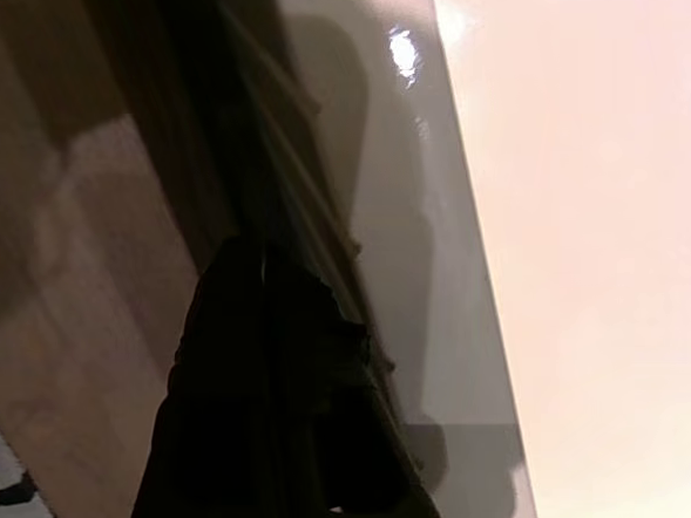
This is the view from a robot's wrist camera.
Question: Order the point at [97, 407] and the point at [106, 8] by distance to the camera: which is closest?
Answer: The point at [106, 8]

Question: Which lies at a shorter distance from the camera: the point at [664, 171] or the point at [36, 11]?
Answer: The point at [664, 171]

Question: How distant is the point at [36, 11] from the point at [97, 407]?
Answer: ~305mm

Question: Give the 3D distance separating the point at [643, 40] and the point at [32, 257].
Answer: ~429mm

Question: Estimate how far from the lens the point at [643, 40] is.
Answer: ~230mm

Question: Determine whether the point at [682, 24] is located at a distance greater than 130mm from the camera.
Answer: Yes

Question: distance from camera to the point at [32, 257]?
Answer: ~525mm

